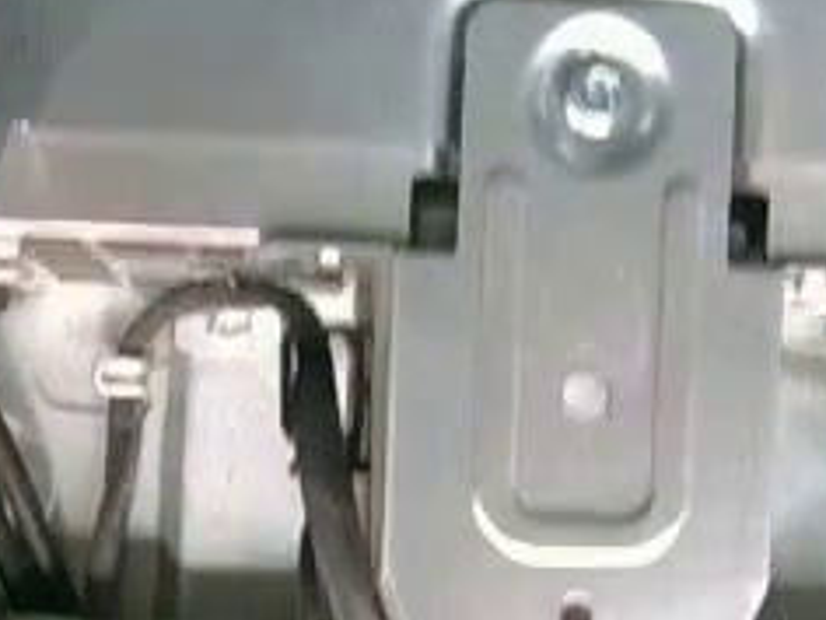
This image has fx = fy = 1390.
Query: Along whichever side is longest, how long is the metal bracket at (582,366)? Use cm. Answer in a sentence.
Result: The maximum extent of the metal bracket at (582,366) is roughly 7.5cm.
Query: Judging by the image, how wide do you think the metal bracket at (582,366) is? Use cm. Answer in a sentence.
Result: To fit around the metal bracket at (582,366), the fingers should spread 4.9cm.
